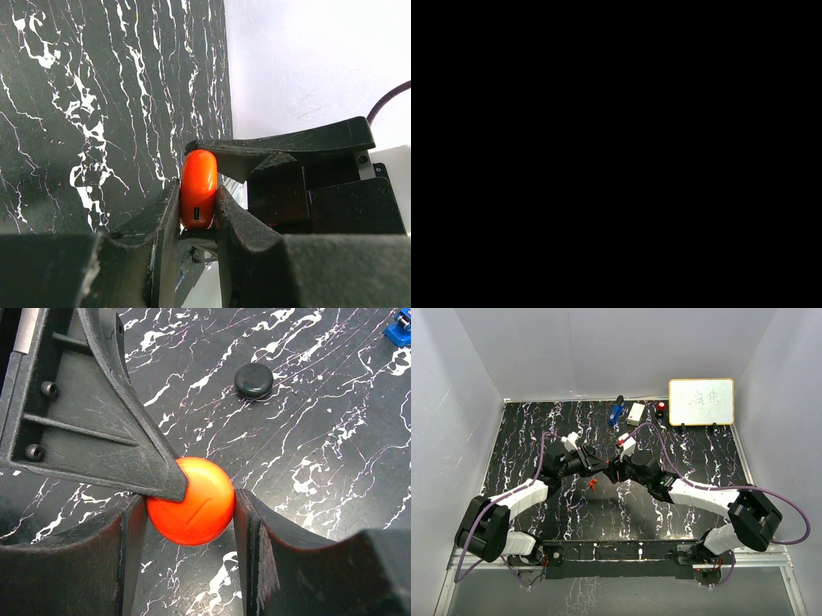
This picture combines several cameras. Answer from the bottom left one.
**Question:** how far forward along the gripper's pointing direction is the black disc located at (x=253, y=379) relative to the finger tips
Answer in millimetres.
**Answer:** 197 mm.

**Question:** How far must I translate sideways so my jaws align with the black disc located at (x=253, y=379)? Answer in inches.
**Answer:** Right by 2.8 in.

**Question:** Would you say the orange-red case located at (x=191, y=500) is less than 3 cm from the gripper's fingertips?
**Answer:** Yes.

